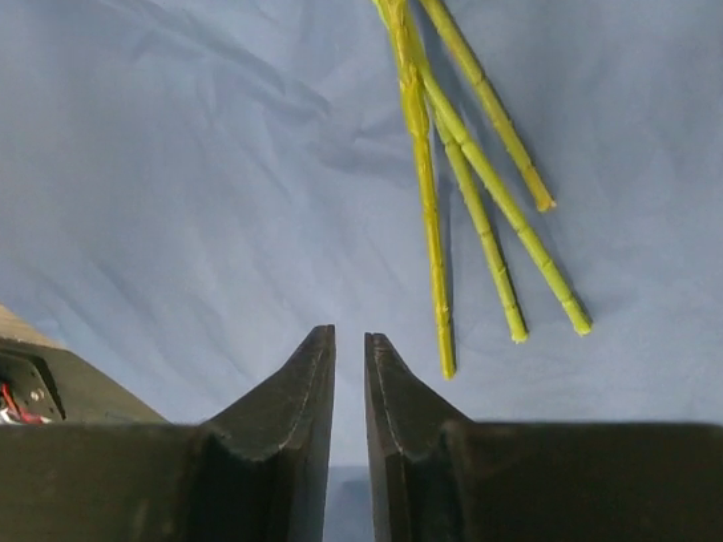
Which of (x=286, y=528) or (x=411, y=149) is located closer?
(x=286, y=528)

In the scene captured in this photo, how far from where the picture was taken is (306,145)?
22.5 cm

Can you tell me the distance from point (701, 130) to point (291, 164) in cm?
15.5

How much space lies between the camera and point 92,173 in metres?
0.30

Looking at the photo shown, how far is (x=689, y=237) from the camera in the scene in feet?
0.57

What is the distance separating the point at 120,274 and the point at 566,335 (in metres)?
0.27

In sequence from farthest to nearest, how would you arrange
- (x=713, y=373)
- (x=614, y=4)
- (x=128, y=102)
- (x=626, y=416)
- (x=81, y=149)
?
(x=81, y=149)
(x=128, y=102)
(x=626, y=416)
(x=713, y=373)
(x=614, y=4)

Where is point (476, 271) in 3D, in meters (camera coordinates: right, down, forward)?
(0.047, 0.000, 0.214)

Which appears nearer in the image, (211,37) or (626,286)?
(626,286)

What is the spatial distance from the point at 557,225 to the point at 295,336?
0.497ft

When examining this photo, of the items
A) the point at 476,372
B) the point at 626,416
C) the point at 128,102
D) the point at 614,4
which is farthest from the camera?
the point at 128,102

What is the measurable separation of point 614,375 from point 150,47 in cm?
24.7

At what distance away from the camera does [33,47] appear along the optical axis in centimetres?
27.4

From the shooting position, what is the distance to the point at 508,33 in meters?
0.17

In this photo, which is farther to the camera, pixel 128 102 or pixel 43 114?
pixel 43 114

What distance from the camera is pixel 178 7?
8.77 inches

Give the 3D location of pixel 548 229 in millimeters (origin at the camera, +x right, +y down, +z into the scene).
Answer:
(69, -16, 194)

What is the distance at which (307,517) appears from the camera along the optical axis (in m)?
0.08

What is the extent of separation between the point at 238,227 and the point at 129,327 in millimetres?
144

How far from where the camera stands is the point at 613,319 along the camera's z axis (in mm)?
197

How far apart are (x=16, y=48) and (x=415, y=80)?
24.0 centimetres

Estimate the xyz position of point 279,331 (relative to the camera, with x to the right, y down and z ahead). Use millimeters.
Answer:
(-45, 33, 287)

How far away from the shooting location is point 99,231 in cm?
32.2
